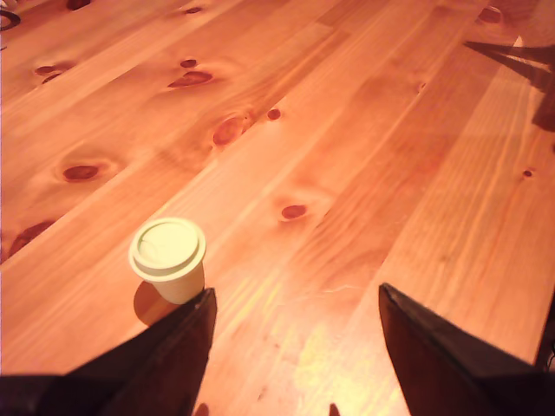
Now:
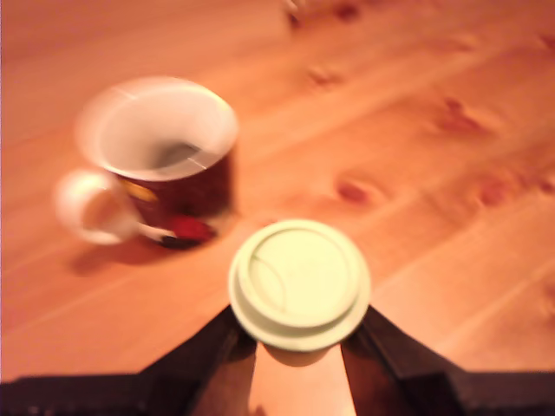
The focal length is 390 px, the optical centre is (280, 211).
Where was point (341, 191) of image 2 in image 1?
[67, 173]
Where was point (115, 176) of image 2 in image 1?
out of view
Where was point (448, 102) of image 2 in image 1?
[182, 62]
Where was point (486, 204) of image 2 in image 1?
[218, 144]
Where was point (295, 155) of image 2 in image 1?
[14, 152]
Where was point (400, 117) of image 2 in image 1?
[133, 86]
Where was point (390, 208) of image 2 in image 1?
[123, 175]
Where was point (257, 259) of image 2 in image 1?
moved
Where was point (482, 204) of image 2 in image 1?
[215, 145]
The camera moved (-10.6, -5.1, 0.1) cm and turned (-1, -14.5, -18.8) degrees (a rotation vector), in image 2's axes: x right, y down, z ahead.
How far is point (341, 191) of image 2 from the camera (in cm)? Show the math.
Match in image 1: (67, 173)
Lens distortion: small
Corrected for the turn = (67, 173) rotated by (1, 14.5, 18.8) degrees = (202, 124)
Parallax in x = 202 − 341 = -139 px
Pixels from centre = 202 − 280 = -78 px
Depth = (focal length × move right − pixels from centre × move ahead) / parallax = (390 × (-10.6) − (-78) × 0.1) / (-139) = (-4134 − (-7.8)) / (-139) = -4126.2 / (-139) = 29.7 cm
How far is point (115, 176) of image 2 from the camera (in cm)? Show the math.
Match in image 1: out of view, so can't triangulate
Depth ≈ 20.8 cm
